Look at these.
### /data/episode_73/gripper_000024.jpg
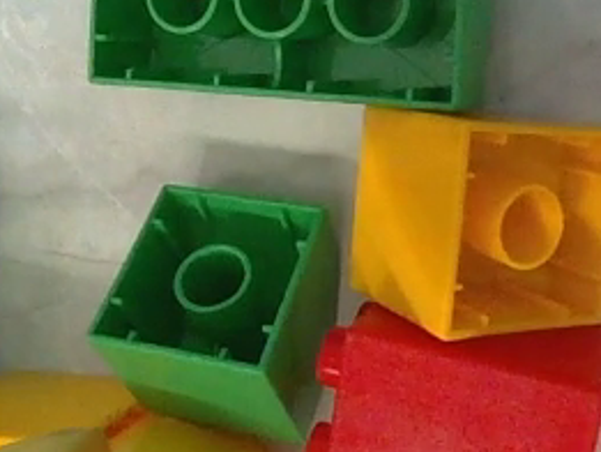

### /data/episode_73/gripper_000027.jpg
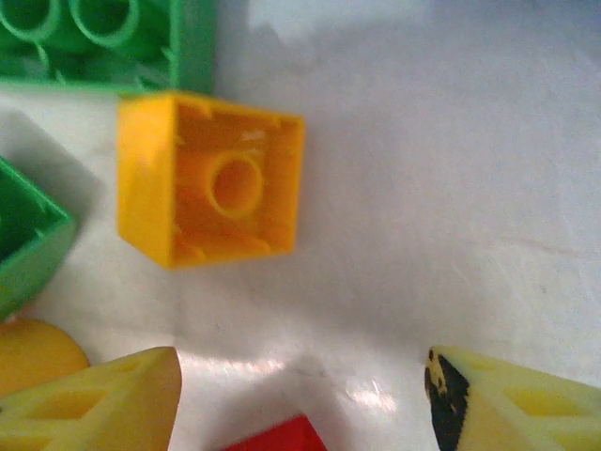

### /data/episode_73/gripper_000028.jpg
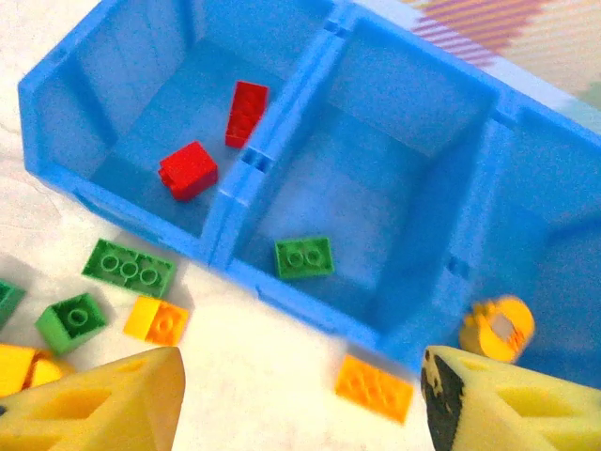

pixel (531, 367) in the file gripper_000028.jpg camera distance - 0.323 m
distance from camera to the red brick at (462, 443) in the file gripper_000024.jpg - 0.130 m
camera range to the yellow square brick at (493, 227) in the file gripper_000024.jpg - 0.131 m
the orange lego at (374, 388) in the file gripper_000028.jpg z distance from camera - 0.301 m
